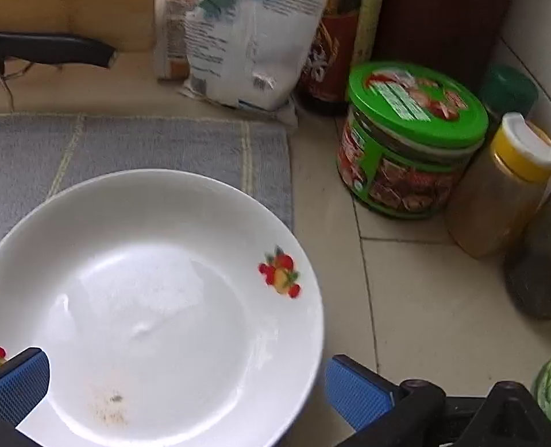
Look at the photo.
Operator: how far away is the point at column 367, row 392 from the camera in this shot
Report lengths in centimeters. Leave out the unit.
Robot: 10.5
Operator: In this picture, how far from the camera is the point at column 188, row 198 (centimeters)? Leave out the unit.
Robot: 24.1
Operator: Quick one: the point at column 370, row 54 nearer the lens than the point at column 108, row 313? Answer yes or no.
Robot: no
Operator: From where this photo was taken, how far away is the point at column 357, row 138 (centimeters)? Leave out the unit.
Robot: 28.7
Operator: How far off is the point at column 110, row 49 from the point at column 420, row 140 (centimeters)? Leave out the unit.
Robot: 24.7
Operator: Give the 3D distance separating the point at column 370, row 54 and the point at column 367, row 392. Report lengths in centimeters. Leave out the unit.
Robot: 30.0
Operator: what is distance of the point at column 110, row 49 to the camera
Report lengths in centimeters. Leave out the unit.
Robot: 31.4
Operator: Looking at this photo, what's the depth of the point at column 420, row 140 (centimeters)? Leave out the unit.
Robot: 25.2
